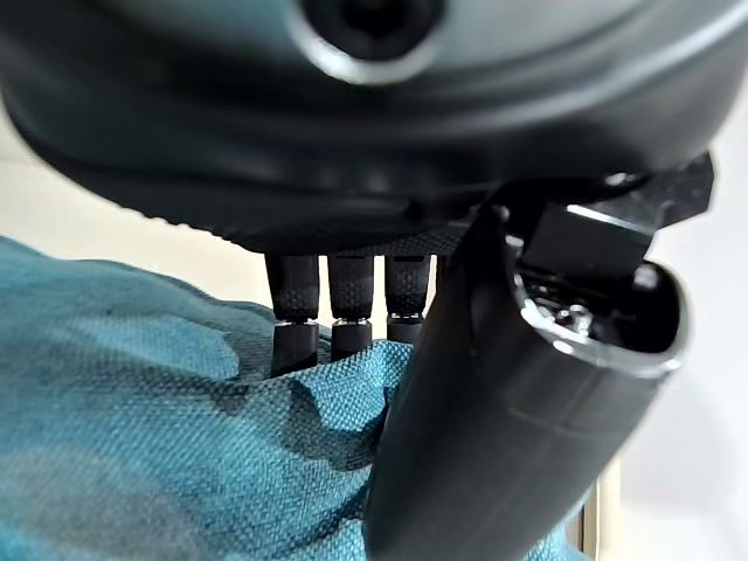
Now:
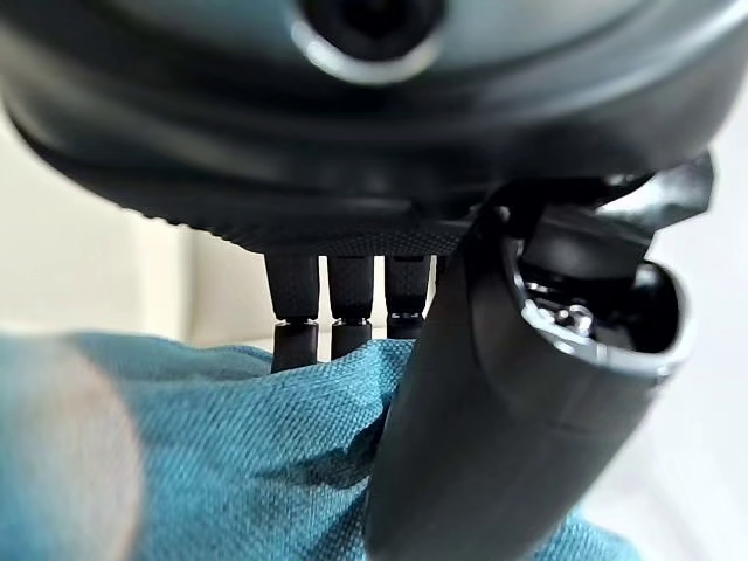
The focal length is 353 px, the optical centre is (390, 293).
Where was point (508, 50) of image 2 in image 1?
on the gripper
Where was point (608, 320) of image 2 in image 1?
on the gripper
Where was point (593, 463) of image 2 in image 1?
on the gripper
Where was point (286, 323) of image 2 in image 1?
on the gripper
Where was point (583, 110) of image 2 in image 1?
on the gripper
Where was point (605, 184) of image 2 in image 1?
on the gripper
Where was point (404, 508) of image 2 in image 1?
on the gripper
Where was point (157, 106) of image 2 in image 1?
on the gripper
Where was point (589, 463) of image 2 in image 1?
on the gripper
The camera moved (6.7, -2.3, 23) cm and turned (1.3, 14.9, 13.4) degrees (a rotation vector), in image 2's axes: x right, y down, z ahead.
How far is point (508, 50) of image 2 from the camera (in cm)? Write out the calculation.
Match in image 1: it moves with the camera, so can't triangulate
Depth ≈ 4.3 cm
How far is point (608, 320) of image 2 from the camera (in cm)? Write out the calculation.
Match in image 1: it moves with the camera, so can't triangulate
Depth ≈ 6.3 cm
